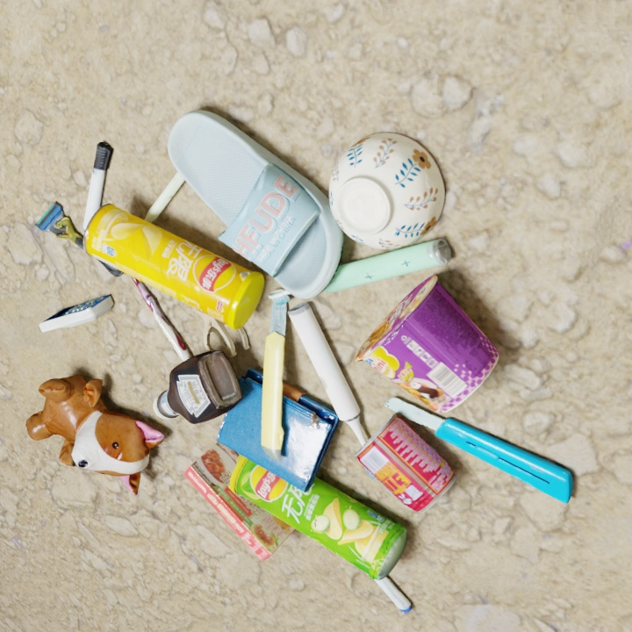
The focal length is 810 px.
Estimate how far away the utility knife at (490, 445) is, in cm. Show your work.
Edges: (391, 397), (573, 488)
Real size across the line of sight ~ 21.2 cm
Size in the image = sqrt((573 - 391)**2 + (488 - 397)**2) = 203 px
Depth = focal length * real size / size in the image = 810 * 21.2 / 203 = 84.6 cm
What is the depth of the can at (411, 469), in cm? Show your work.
Edges: (375, 435), (438, 497)
Real size across the line of sight ~ 9.7 cm
Size in the image = sqrt((438 - 375)**2 + (497 - 435)**2) = 88 px
Depth = focal length * real size / size in the image = 810 * 9.7 / 88 = 89.3 cm
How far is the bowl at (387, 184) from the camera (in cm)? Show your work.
Edges: (328, 190), (446, 191)
Real size across the line of sight ~ 11.2 cm
Size in the image = sqrt((446 - 328)**2 + (191 - 190)**2) = 118 px
Depth = focal length * real size / size in the image = 810 * 11.2 / 118 = 76.9 cm
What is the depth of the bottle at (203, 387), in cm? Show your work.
Edges: (154, 410), (235, 372)
Real size across the line of sight ~ 11.3 cm
Size in the image = sqrt((235 - 154)**2 + (410 - 372)**2) = 89 px
Depth = focal length * real size / size in the image = 810 * 11.3 / 89 = 102.8 cm
